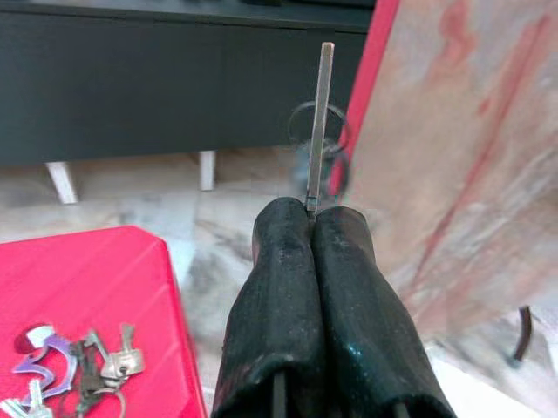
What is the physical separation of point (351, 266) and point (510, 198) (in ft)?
1.226

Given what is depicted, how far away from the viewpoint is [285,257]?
0.224 feet

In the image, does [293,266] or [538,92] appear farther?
[538,92]

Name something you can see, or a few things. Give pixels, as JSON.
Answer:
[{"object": "thin metal key", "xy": [320, 121]}]

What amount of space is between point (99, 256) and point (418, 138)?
357 millimetres

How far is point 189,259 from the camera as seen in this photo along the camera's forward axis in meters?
0.927

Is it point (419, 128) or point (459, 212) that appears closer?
point (419, 128)

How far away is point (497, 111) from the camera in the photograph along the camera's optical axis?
26.1 cm

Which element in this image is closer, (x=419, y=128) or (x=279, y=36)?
(x=419, y=128)

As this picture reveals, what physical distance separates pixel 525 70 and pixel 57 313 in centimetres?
45.2

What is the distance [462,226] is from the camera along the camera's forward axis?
36.6 cm

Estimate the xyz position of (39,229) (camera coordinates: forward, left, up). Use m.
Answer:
(0.920, 0.636, -0.053)

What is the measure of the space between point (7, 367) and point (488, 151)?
0.451 m

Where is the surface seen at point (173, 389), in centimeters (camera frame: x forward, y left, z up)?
(31.5, 9.8, -16.2)

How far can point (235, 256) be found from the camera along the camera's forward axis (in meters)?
0.958

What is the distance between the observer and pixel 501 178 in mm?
331

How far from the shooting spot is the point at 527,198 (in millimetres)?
378

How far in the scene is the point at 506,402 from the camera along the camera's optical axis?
79.5 cm
